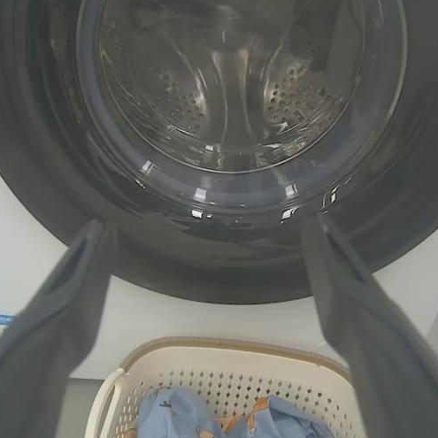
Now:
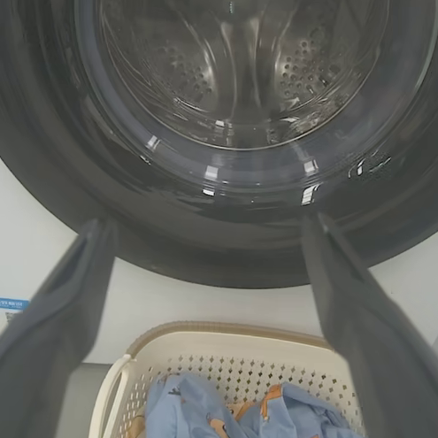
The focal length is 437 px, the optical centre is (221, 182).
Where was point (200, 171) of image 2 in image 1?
[190, 193]
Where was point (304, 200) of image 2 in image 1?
[283, 221]
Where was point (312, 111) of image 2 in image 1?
[298, 136]
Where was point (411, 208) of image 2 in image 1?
[386, 227]
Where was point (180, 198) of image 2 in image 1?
[171, 218]
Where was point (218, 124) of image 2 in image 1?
[207, 149]
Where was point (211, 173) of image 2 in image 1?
[199, 195]
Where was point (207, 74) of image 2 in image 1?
[199, 100]
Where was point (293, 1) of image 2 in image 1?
[276, 37]
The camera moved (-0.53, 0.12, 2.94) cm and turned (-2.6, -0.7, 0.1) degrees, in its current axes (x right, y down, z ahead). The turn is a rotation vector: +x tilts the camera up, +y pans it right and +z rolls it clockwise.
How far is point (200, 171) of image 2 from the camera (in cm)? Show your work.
Same point in image 1: (190, 193)
Lens distortion: small
Without the rotation = (190, 193) rotated by (2.6, 0.7, -0.1) degrees = (195, 173)
Parallax in x = 195 - 200 = -5 px, too small to triangulate
Depth ≈ 45.1 cm
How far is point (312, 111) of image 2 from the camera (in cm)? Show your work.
Same point in image 1: (298, 136)
Lens distortion: small
Without the rotation = (298, 136) rotated by (2.6, 0.7, -0.1) degrees = (304, 116)
Parallax in x = 304 - 312 = -8 px, too small to triangulate
Depth ≈ 44.1 cm
